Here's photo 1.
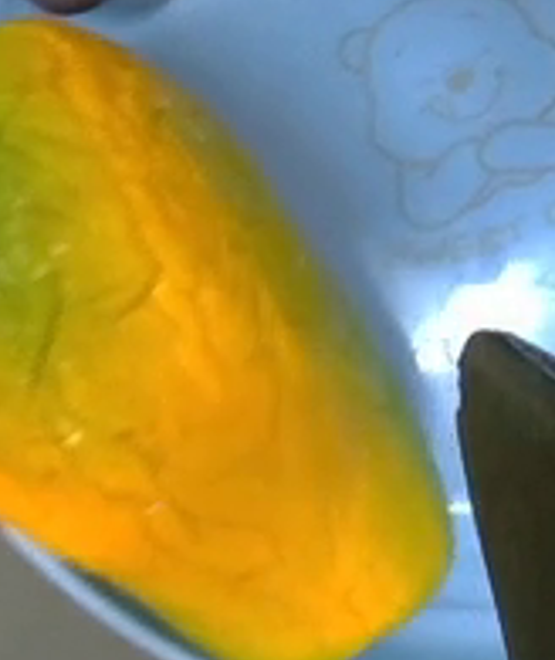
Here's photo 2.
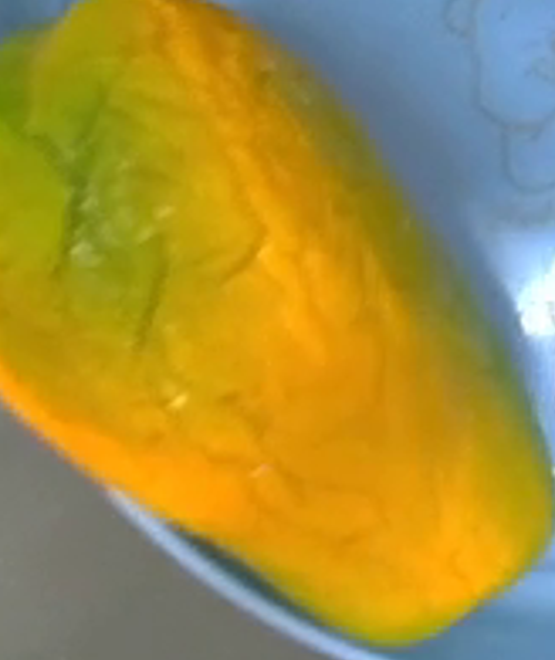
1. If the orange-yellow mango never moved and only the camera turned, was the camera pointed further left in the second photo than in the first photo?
yes
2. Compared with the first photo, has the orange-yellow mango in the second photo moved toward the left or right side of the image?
right
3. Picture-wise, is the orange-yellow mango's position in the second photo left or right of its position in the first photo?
right
